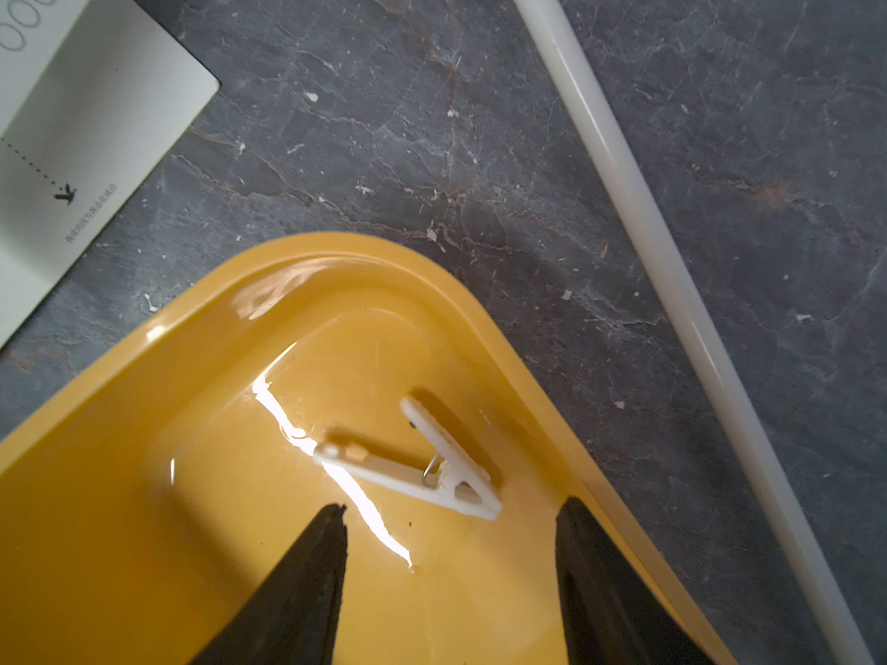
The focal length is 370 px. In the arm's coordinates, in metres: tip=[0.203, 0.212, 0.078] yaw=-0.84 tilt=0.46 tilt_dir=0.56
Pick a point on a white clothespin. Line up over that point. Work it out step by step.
White clothespin: pixel (456, 488)
Going straight down, the gripper lands at: (437, 449)
Offset right in the image: about 0.009 m
Offset up in the image: about -0.016 m
Image right, in the arm's axes = (cos(yaw), sin(yaw)) = (cos(-0.84), sin(-0.84)) = (0.667, -0.745)
Image up, in the arm's axes = (-sin(yaw), cos(yaw)) = (0.745, 0.667)
Move = offset right * image right + offset up * image up = 0.009 * (0.667, -0.745) + (-0.016) * (0.745, 0.667) = (-0.006, -0.017) m
Target = tip + move = (0.203, 0.212) + (-0.006, -0.017) = (0.197, 0.195) m
Distance to move = sqrt((-0.006)^2 + (-0.017)^2) = 0.018 m
Lined up already (within 0.02 m)? 0.018 < 0.02, so yes
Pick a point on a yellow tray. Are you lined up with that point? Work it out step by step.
Yellow tray: pixel (112, 532)
Going straight down, the gripper lands at: (437, 449)
Offset right in the image: about -0.113 m
Offset up in the image: about -0.018 m
Image right, in the arm's axes = (cos(yaw), sin(yaw)) = (cos(-0.84), sin(-0.84)) = (0.667, -0.745)
Image up, in the arm's axes = (-sin(yaw), cos(yaw)) = (0.745, 0.667)
Move = offset right * image right + offset up * image up = -0.113 * (0.667, -0.745) + (-0.018) * (0.745, 0.667) = (-0.089, 0.072) m
Target = tip + move = (0.203, 0.212) + (-0.089, 0.072) = (0.114, 0.284) m
Distance to move = sqrt((-0.089)^2 + 0.072^2) = 0.114 m
Lined up (within 0.02 m)? 0.114 >= 0.02, so no
